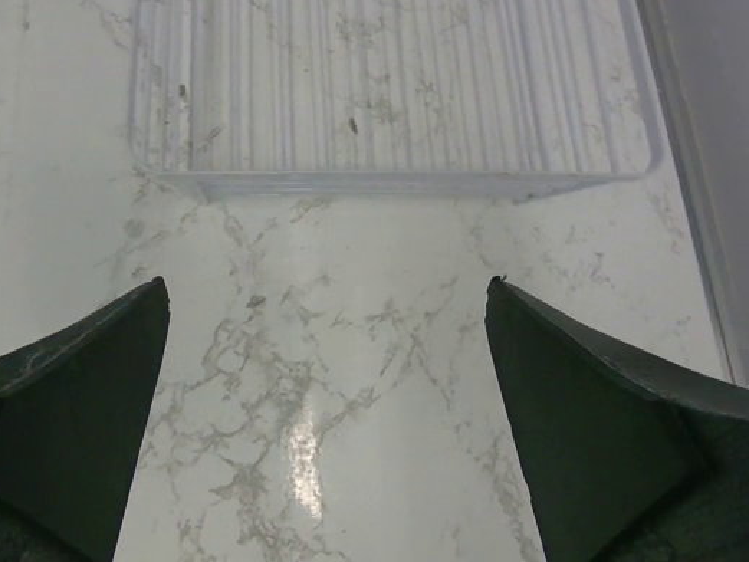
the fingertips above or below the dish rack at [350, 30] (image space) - below
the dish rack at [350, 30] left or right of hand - right
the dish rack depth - 450 mm
